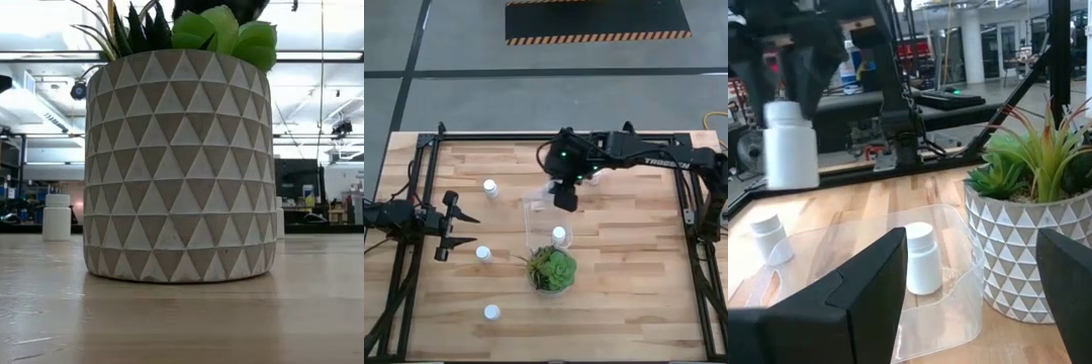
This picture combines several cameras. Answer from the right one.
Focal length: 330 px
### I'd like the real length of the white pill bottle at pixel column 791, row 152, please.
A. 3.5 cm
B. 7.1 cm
B.

